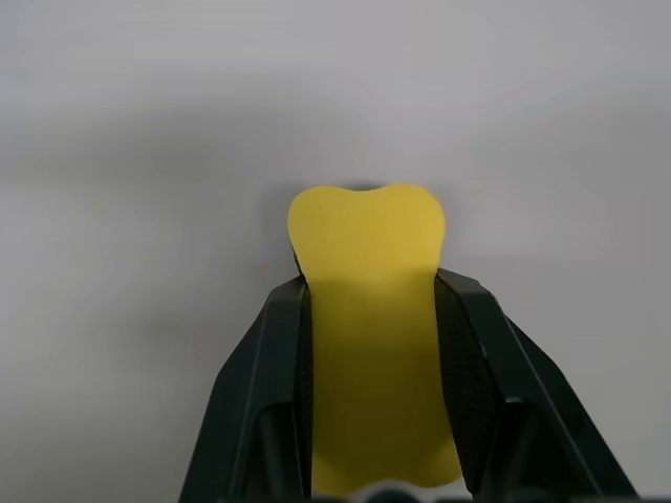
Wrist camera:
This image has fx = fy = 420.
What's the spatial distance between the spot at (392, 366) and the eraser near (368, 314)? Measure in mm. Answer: 12 millimetres
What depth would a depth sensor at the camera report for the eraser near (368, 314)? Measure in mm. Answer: 88 millimetres
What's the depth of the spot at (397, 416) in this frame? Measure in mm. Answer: 83 millimetres
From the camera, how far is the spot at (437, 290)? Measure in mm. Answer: 88 millimetres
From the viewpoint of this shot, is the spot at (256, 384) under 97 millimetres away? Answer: yes
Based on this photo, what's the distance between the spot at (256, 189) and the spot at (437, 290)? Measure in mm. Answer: 57 millimetres
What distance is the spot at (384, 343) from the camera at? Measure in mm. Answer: 87 millimetres
